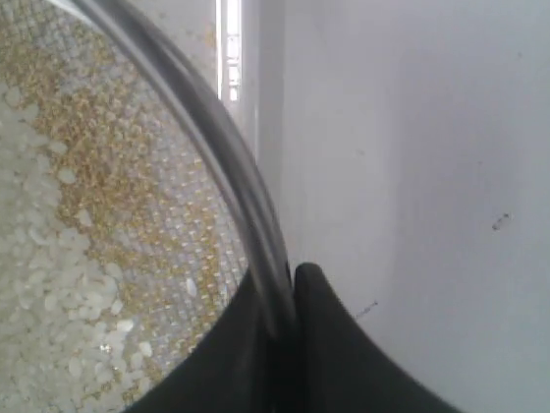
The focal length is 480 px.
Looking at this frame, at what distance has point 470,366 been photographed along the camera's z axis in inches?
7.67

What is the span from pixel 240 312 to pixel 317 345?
17 mm

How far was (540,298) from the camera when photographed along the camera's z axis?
0.604 feet

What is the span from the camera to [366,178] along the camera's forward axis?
0.609 ft

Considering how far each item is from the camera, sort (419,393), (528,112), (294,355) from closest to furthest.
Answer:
1. (419,393)
2. (294,355)
3. (528,112)

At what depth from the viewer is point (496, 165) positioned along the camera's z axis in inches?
6.93

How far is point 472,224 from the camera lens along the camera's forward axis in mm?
182

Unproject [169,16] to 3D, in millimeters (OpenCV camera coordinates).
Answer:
(-39, -71, 179)

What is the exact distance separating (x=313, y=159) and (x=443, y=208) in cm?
5.2

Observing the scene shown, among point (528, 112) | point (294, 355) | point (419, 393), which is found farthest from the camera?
point (528, 112)

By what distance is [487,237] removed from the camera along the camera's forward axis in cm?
18.3

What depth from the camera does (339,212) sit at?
0.626ft

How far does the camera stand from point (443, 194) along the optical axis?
0.18 meters

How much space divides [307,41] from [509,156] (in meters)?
0.08

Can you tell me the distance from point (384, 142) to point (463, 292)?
0.07 m

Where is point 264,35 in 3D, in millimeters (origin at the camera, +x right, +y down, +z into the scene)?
(-4, -63, 176)

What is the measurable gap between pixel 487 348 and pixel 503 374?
0.039ft

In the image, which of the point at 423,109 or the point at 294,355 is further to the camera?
the point at 423,109

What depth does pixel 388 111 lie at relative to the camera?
0.18 metres

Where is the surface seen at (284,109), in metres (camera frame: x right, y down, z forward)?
(0.004, -0.037, 0.185)

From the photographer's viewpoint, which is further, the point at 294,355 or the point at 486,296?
the point at 486,296

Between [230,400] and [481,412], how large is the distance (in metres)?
0.17

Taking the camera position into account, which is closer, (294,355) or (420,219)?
(294,355)
